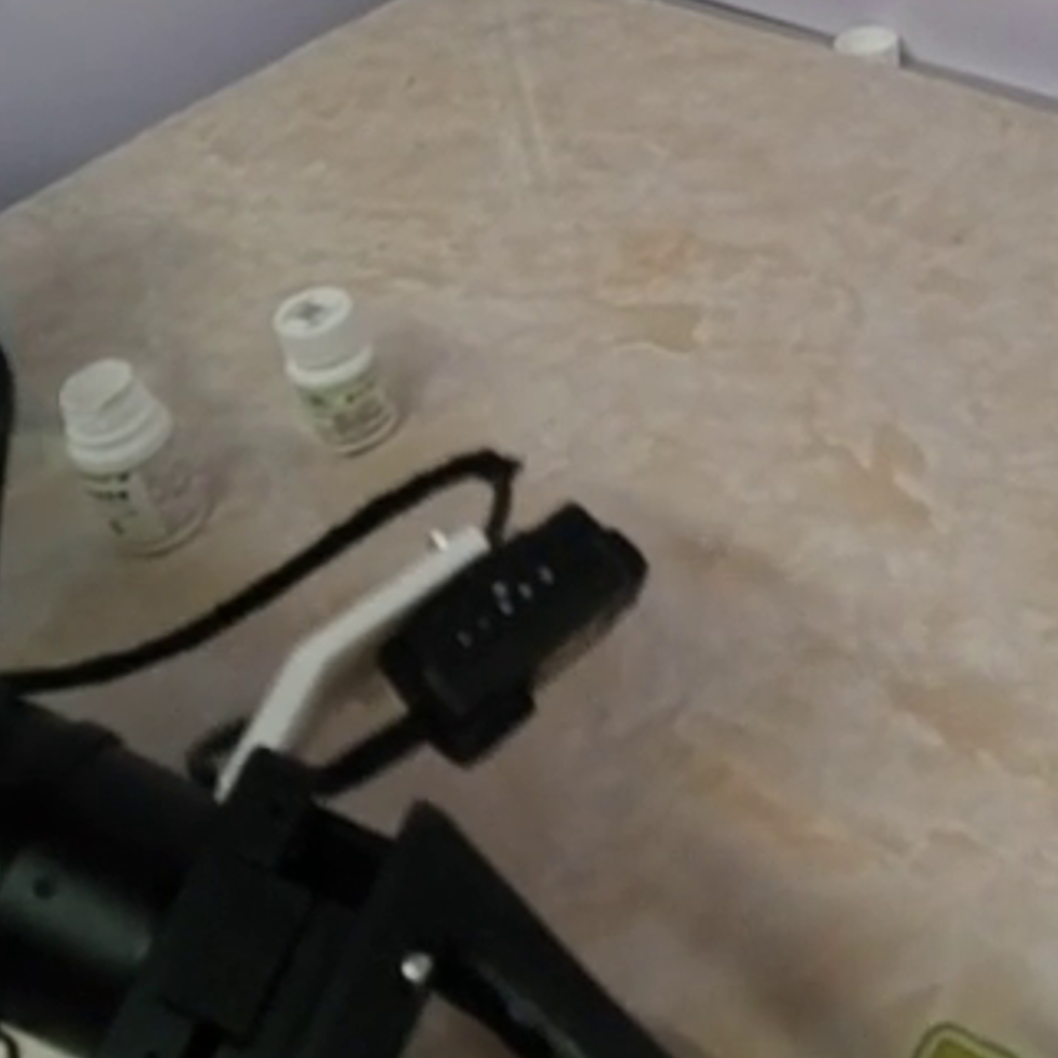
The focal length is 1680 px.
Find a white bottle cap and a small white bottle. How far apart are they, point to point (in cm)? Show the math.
White bottle cap: pixel (318, 327), depth ≈ 52.0 cm
Small white bottle: pixel (143, 479), depth ≈ 50.0 cm
Difference in the image plane ≈ 6.9 cm
Depth difference = 52.0 - 50.0 = 2.0 cm
Distance = sqrt(difference in the image plane^2 + depth difference^2) = sqrt(6.9^2 + 2.0^2) = 7.2 cm
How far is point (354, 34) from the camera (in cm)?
82.2
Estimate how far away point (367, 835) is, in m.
0.283
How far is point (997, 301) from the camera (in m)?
0.567
